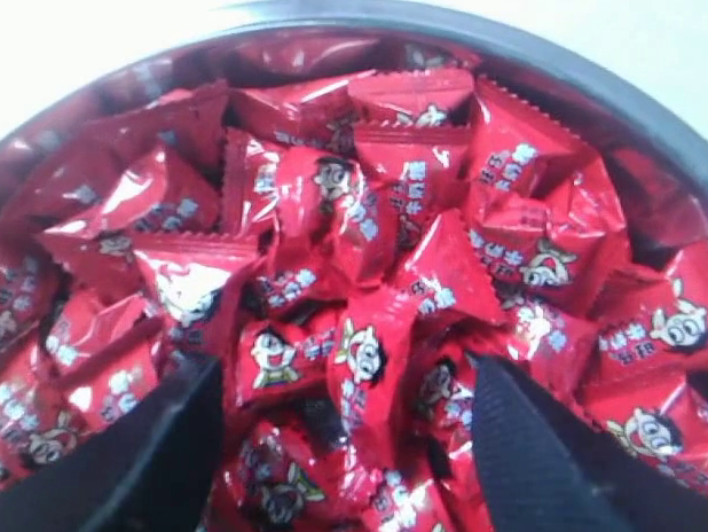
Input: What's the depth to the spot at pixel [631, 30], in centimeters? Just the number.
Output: 17.2
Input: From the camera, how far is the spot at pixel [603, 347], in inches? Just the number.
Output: 5.5
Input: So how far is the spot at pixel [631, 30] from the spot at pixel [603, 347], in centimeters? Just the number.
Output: 10.0
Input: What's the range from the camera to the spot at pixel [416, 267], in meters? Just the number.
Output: 0.140
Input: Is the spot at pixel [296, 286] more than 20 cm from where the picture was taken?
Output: no
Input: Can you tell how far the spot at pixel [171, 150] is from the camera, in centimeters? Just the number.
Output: 13.5
